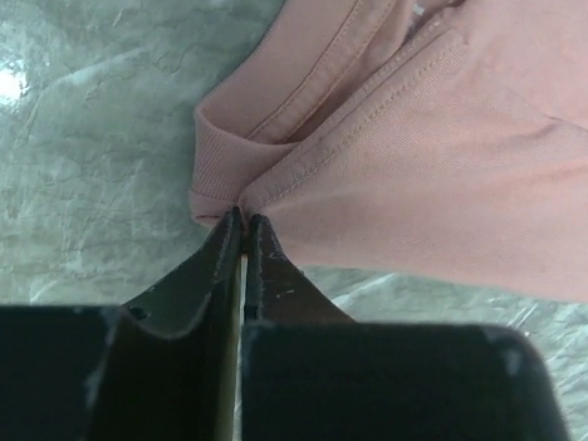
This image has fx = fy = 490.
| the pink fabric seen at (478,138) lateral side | right |
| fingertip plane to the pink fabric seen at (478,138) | 0.04 m |
